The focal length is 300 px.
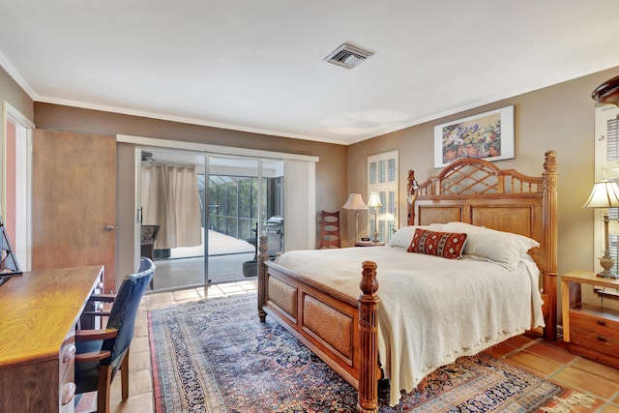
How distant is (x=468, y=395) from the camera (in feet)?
6.47

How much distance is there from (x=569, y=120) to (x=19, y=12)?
453cm

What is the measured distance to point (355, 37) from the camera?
89.2 inches

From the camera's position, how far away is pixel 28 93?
11.0 ft

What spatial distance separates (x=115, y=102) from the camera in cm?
372

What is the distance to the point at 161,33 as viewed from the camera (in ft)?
7.31

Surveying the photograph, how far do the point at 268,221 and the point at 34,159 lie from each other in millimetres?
3108

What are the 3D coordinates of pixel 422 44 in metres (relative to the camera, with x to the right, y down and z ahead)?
(0.88, -1.26, 2.36)

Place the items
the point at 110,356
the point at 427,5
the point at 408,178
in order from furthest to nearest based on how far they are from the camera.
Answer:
the point at 408,178, the point at 427,5, the point at 110,356

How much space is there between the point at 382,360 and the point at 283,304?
4.20 feet

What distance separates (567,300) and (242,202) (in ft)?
13.9

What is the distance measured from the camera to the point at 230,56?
8.45 feet

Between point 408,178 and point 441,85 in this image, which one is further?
point 408,178

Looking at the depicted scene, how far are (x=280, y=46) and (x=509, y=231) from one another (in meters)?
2.85

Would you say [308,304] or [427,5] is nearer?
[427,5]

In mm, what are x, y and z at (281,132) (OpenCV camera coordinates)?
(-474, -1265, 5219)

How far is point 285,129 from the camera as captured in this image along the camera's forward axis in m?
4.99

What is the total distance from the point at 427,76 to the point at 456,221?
169cm

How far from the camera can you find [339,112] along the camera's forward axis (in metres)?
4.11

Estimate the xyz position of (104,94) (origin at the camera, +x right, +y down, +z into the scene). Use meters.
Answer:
(-2.33, -1.28, 3.46)

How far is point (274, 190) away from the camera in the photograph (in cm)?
528

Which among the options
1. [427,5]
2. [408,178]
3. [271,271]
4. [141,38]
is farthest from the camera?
[408,178]
